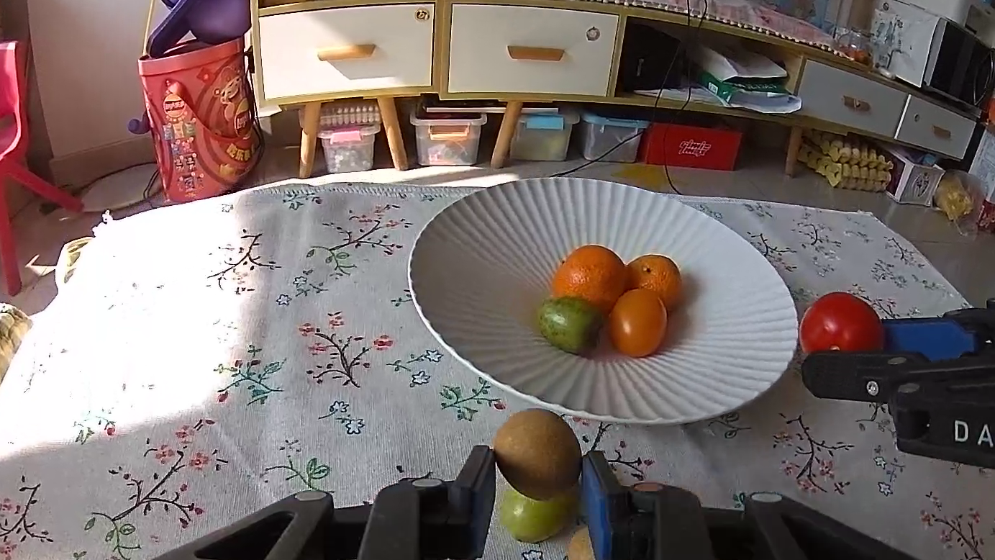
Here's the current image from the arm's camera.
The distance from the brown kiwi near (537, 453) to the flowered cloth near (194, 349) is 21.6 centimetres.
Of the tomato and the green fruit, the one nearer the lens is the tomato.
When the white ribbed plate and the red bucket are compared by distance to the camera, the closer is the white ribbed plate.
